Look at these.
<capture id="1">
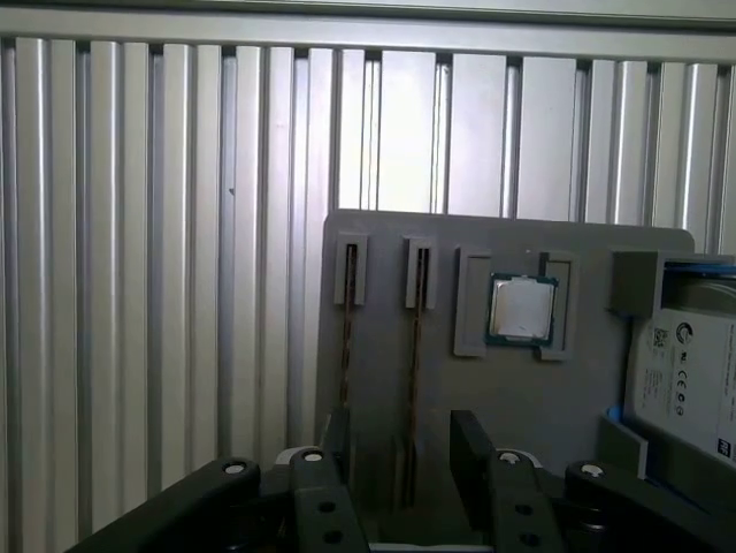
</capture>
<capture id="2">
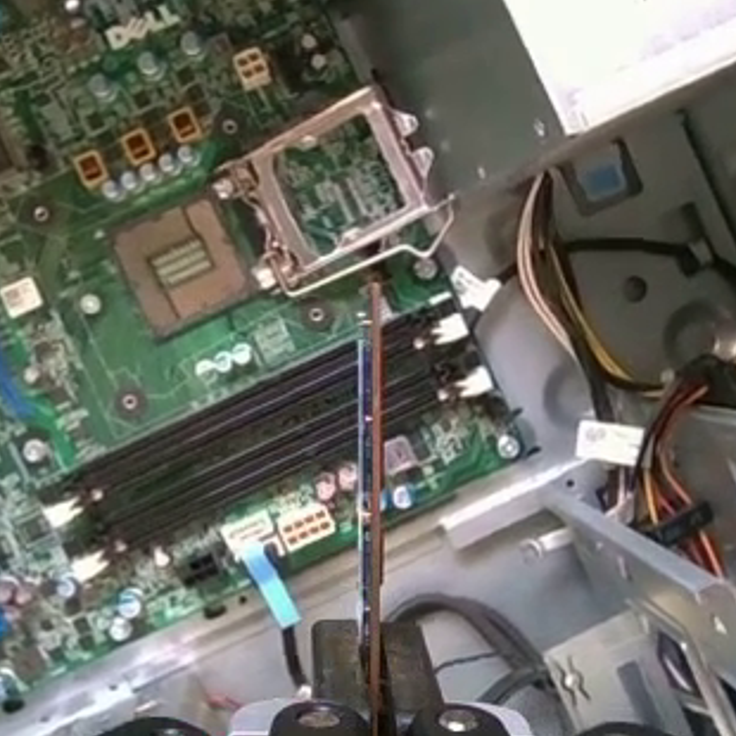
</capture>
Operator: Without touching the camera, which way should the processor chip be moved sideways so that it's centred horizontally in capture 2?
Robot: right
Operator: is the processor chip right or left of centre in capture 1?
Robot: right
